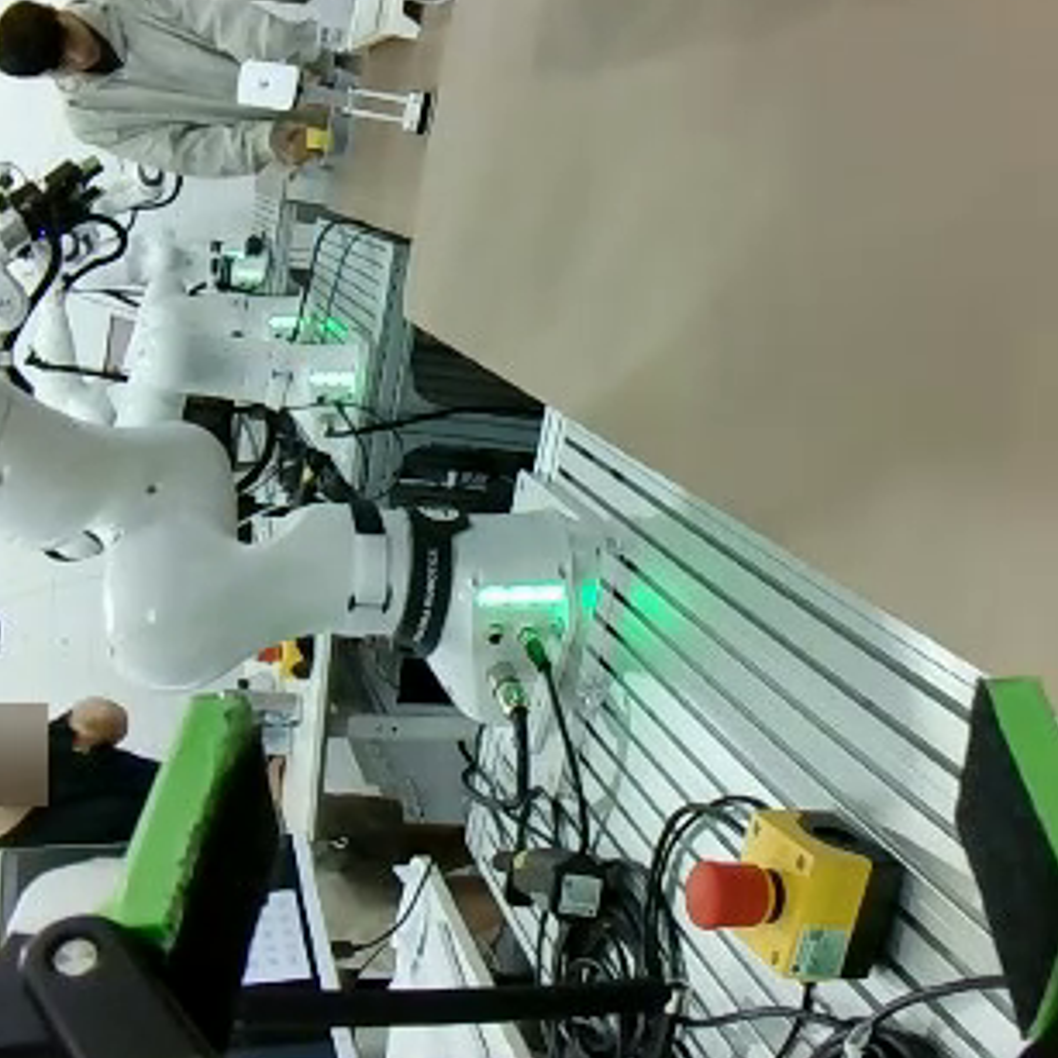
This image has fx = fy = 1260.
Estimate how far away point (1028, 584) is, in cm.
37.3
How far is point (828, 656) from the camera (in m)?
0.721
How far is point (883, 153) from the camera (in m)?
0.473
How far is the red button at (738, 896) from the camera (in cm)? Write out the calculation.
Physical size ~ 4.7 cm
Opposite edges: (687, 896), (777, 896)
Size in the image = 777 - 687 = 90 px
Depth = focal length * physical size / size in the image = 1260 * 4.7 / 90 = 65.8 cm
